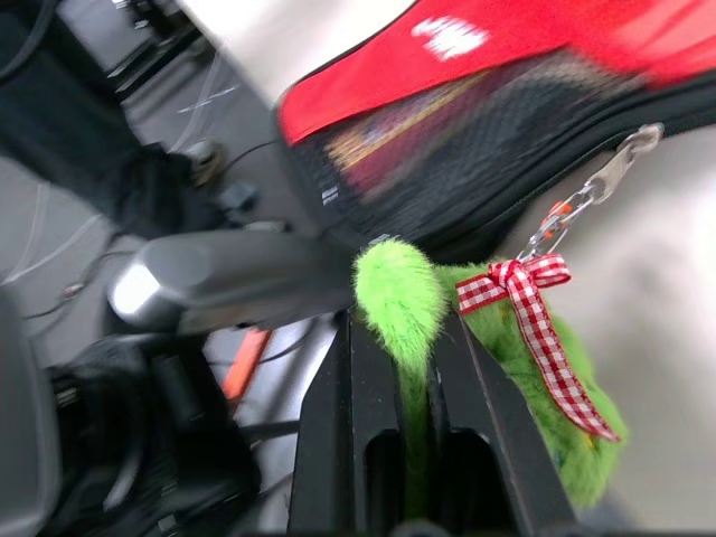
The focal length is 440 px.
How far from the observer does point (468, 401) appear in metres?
0.06

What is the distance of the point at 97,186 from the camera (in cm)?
82.5

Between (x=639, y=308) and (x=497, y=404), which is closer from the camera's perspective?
(x=497, y=404)

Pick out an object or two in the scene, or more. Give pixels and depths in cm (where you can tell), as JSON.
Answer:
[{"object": "small chain", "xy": [583, 196]}, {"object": "green fluffy charm", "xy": [527, 337], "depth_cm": 9.0}]

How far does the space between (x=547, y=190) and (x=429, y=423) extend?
0.10 metres

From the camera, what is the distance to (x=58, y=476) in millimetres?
119

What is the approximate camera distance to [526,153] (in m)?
0.15

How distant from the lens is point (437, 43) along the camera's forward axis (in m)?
0.19

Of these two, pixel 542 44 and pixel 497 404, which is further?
pixel 542 44

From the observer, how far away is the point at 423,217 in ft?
0.51

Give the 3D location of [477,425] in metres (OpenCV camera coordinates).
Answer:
(0.017, 0.022, 0.060)

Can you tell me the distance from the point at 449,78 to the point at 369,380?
0.481 feet

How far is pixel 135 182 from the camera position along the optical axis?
33.78 inches

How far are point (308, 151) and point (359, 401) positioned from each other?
0.15 meters

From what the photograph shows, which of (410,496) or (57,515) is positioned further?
(57,515)

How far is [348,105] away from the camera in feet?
0.62

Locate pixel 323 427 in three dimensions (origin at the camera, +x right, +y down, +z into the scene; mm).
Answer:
(-4, 23, 62)

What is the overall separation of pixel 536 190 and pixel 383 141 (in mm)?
65
